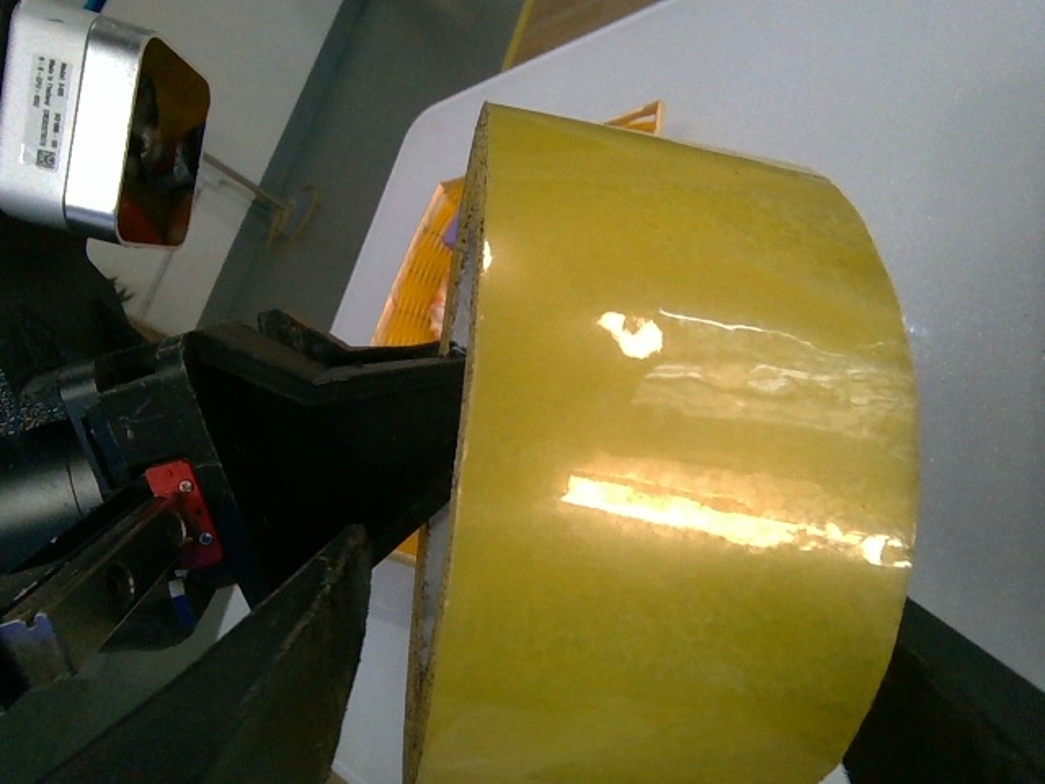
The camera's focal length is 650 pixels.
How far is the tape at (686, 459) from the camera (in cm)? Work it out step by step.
True span ≈ 4.9 cm
Edge pixels: (458, 445), (917, 503)
Span in pixels = sqrt((917 - 458)^2 + (503 - 445)^2) = 463 px
Distance = focal length * true span / span in pixels = 650 * 4.9 / 463 = 6.9 cm
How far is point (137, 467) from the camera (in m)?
0.106
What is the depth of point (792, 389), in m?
0.069
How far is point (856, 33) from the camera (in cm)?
49.3
